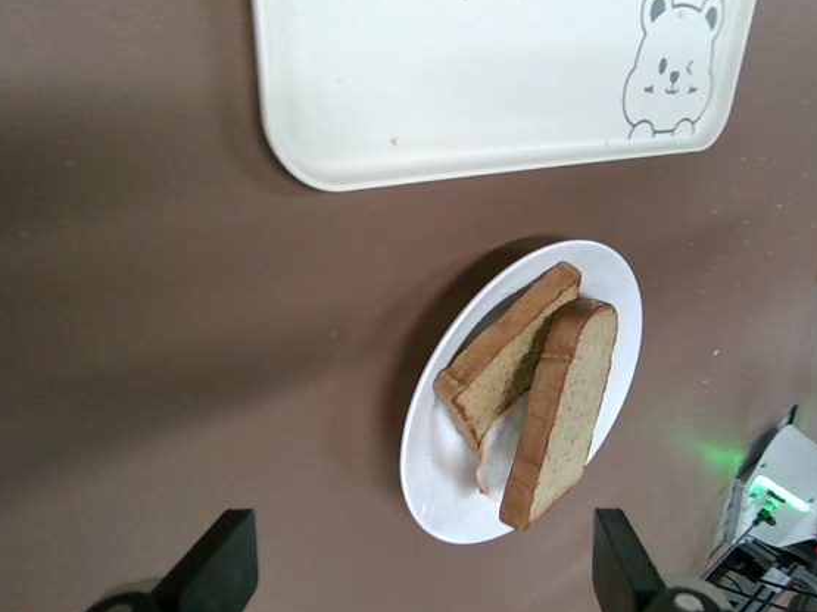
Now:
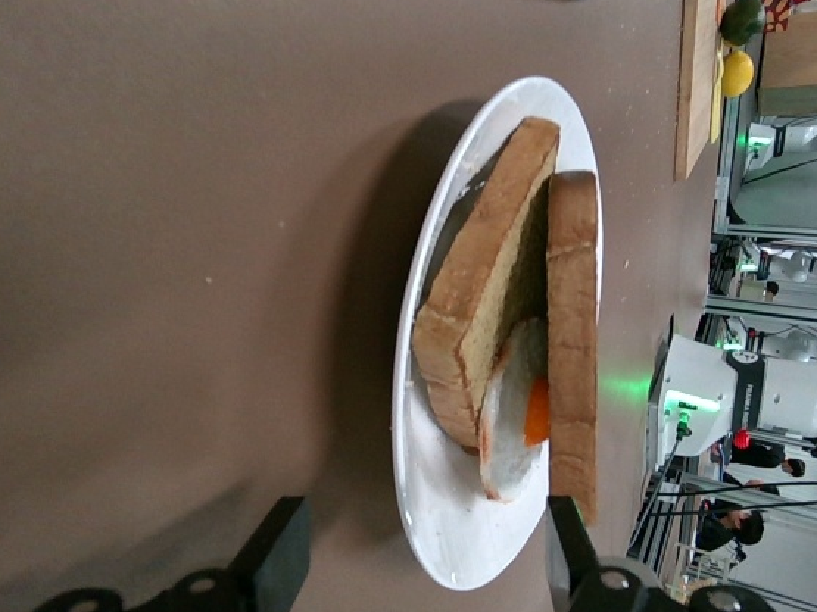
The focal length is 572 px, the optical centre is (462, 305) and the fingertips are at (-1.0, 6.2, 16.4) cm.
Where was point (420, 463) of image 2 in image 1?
[433, 454]
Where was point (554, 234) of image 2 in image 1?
[547, 345]
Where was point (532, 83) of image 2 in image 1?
[567, 244]
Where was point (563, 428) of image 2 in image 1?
[520, 465]
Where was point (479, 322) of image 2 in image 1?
[479, 386]
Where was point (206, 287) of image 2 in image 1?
[330, 337]
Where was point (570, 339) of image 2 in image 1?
[537, 412]
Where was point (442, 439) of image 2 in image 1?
[463, 445]
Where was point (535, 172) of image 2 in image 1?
[548, 303]
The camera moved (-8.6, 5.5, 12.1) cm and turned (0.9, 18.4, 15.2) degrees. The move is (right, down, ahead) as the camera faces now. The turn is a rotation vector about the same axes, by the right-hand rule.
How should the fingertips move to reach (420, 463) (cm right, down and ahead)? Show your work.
Same point in image 1: (433, 454)
Lens distortion: small
Without the rotation = (433, 454) rotated by (-0.9, -18.4, -15.2) degrees = (286, 501)
Shift in x = 286 - 420 = -134 px
Pixels from centre = 286 - 462 = -176 px
Depth = (focal length * move right - pixels from centre * move ahead) / shift = (572 * (-8.6) - (-176) * 12.1) / (-134) = (-4919.2 - (-2129.6)) / (-134) = -2789.6 / (-134) = 20.8 cm
Right of the camera = (x - centre x) * depth / focal length = (420 - 462) * 20.8 / 572 = -1.5 cm
Down from the camera = (y - centre y) * depth / focal length = (463 - 305) * 20.8 / 572 = 5.7 cm
From the fingertips = (right, down, depth) - fingertips = (-1.5, 5.7, 20.8) - (-1.0, 6.2, 16.4) = (-0.5, -0.5, 4.4) cm
Would the fingertips close on that exact spot? no
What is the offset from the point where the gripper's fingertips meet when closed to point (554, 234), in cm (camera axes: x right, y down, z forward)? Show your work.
Same point in image 1: (547, 345)
Lens distortion: small
Without the rotation = (547, 345) rotated by (-0.9, -18.4, -15.2) degrees = (373, 355)
Shift in x = 373 - 554 = -181 px
Pixels from centre = 373 - 462 = -89 px
Depth = (focal length * move right - pixels from centre * move ahead) / shift = (572 * (-8.6) - (-89) * 12.1) / (-181) = (-4919.2 - (-1076.9)) / (-181) = -3842.3 / (-181) = 21.2 cm
Right of the camera = (x - centre x) * depth / focal length = (554 - 462) * 21.2 / 572 = 3.4 cm
Down from the camera = (y - centre y) * depth / focal length = (234 - 305) * 21.2 / 572 = -2.6 cm
From the fingertips = (right, down, depth) - fingertips = (3.4, -2.6, 21.2) - (-1.0, 6.2, 16.4) = (4.4, -8.8, 4.8) cm
Would the fingertips close on that exact spot? no
